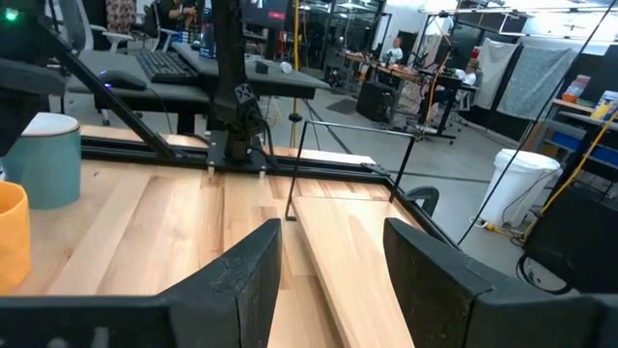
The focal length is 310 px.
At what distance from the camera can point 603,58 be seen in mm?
2782

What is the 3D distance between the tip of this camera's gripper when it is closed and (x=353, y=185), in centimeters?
62.8

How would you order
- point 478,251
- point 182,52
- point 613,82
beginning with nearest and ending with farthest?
point 182,52 < point 478,251 < point 613,82

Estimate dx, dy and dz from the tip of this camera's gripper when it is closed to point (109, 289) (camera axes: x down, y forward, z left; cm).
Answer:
(11.0, 24.0, 23.2)

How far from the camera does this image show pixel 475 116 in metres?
5.258

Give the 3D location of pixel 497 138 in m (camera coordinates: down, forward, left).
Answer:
(-0.601, 5.064, -3.122)

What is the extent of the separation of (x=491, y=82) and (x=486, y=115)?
0.524 metres

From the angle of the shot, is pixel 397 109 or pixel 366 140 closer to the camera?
pixel 366 140

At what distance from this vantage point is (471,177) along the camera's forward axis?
133.16 inches

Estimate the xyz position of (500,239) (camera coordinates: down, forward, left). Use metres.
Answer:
(0.475, 2.318, -1.452)

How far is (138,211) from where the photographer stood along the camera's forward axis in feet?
1.590

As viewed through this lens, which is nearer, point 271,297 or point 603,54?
point 271,297

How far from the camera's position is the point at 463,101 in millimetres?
4835

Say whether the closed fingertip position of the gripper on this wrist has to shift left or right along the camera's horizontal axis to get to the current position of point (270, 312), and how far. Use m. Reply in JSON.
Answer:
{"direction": "left", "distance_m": 0.020}

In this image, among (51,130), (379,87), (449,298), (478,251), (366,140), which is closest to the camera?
(449,298)

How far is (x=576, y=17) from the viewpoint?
4157 mm

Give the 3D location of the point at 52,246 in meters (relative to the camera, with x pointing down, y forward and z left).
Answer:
(0.089, 0.388, 0.317)

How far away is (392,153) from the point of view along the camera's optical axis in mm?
3564

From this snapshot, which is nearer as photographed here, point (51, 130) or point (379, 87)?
point (51, 130)

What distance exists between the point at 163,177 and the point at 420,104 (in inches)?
166.27

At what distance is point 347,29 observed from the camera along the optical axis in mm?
4774

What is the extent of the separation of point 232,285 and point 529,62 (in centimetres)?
600.4

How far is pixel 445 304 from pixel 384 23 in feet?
17.624

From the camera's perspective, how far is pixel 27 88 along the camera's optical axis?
10.38 inches

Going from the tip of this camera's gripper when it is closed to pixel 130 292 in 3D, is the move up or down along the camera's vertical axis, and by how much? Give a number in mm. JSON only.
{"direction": "down", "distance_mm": 114}

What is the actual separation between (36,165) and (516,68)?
592.9cm
